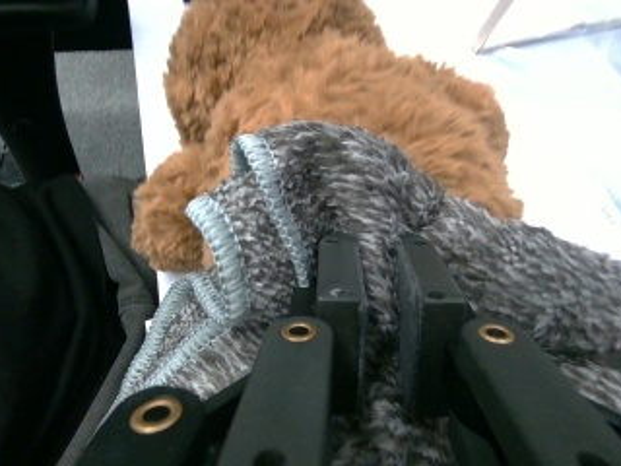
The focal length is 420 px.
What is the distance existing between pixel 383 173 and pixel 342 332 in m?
0.06

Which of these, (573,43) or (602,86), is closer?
(602,86)

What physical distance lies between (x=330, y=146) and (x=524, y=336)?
7.1 centimetres

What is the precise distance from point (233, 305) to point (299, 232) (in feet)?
0.08

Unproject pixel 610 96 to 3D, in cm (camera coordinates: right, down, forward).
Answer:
(24.7, -11.3, 33.4)

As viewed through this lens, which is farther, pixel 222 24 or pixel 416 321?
pixel 222 24

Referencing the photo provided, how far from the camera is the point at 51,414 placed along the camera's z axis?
0.29 m

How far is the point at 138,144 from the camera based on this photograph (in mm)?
1294

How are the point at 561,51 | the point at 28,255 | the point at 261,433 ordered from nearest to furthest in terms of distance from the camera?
1. the point at 261,433
2. the point at 28,255
3. the point at 561,51

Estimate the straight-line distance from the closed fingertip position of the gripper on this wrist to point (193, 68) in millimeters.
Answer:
158

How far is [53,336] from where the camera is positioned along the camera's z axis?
0.994 feet

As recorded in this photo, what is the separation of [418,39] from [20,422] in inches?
16.79

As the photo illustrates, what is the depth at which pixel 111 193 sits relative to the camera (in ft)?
1.41

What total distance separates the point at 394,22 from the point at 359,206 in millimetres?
359

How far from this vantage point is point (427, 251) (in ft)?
0.31

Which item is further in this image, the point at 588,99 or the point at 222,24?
the point at 588,99

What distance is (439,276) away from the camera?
0.08 meters

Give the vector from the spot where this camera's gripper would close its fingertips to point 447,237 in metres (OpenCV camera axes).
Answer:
(0.024, -0.005, 0.003)

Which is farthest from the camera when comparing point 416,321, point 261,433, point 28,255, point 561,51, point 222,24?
point 561,51

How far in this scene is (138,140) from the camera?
4.269ft

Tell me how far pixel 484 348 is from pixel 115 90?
162.5 centimetres

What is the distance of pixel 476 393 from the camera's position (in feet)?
0.20

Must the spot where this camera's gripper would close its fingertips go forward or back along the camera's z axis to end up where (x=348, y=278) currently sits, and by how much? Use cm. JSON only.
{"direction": "back", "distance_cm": 2.8}

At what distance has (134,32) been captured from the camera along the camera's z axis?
410 mm

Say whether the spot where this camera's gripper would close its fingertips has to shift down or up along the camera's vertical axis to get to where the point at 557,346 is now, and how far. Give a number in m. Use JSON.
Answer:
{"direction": "down", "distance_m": 0.020}

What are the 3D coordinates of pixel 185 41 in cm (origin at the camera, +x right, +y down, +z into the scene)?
(-6.4, -9.8, 21.9)

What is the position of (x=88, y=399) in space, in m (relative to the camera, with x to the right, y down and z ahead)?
(-0.161, 0.121, 0.313)
